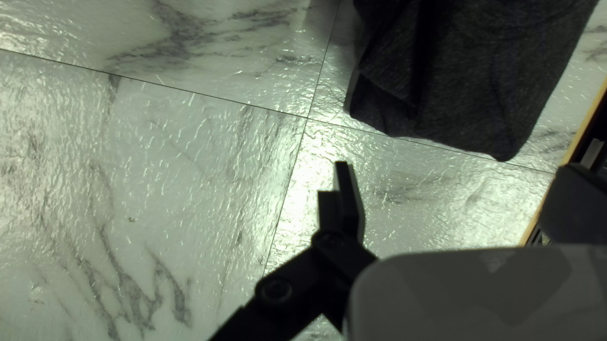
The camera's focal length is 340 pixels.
[request] Where along the depth axis is the sweatshirt at pixel 455,75, counting from the camera?
A) 217 millimeters B) 316 millimeters
[reply] A
[request] How much extra distance from the camera does the point at 300,147 have compared with the point at 467,291?
A) 360 millimeters B) 199 millimeters C) 653 millimeters
[reply] B
[request] With the point at 36,314 as zero, what's the depth of the point at 454,230?
A) 235 millimeters B) 468 millimeters C) 932 millimeters D) 118 millimeters
[reply] D
[request] need distance the point at 358,320 to the sweatshirt at pixel 455,75
A) 627 millimeters B) 426 millimeters C) 289 millimeters D) 196 millimeters
[reply] D
[request] Please tell me the depth of the point at 137,216 as seen from the camera.
A) 452 millimeters B) 131 millimeters C) 244 millimeters D) 839 millimeters
[reply] C
[request] Give me the depth of the point at 245,183.
A) 262 millimeters B) 542 millimeters
[reply] A
[request] Let me know the depth of the point at 358,320.
A) 33 millimeters B) 67 millimeters C) 134 millimeters D) 17 millimeters
[reply] B
[request] Calculate the distance from the point at 36,314 to the point at 467,291.
A) 297 millimeters B) 167 millimeters
[reply] A
